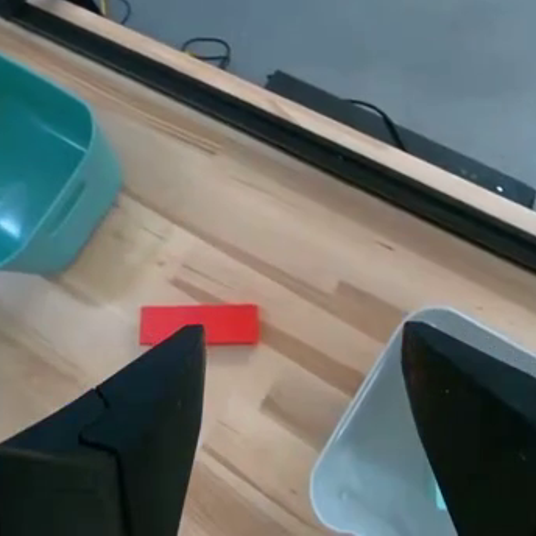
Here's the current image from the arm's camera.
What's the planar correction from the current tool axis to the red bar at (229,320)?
It's 3.6 centimeters left and 12.2 centimeters down.

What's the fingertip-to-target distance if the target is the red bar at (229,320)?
About 27.3 centimeters straight-line.

